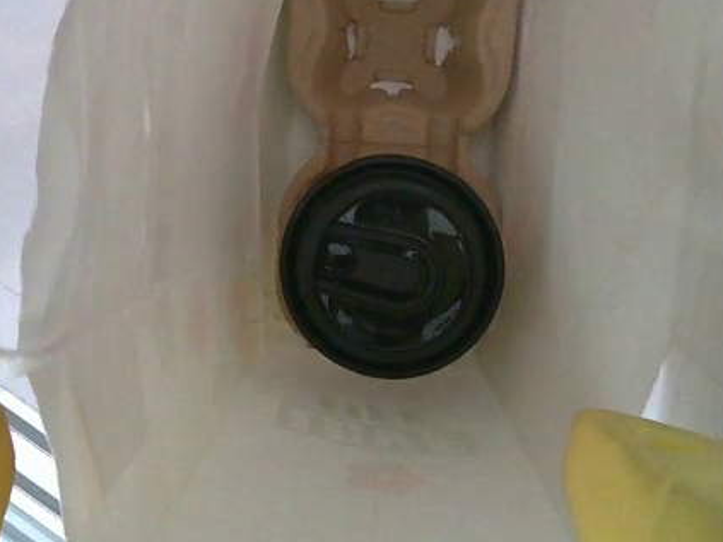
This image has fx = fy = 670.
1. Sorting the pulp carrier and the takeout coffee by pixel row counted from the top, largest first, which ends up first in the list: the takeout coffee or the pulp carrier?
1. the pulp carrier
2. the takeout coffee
2
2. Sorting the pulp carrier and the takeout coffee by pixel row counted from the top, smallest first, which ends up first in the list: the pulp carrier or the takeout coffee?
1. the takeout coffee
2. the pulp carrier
2
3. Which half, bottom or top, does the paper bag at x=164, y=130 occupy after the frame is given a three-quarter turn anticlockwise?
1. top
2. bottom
1
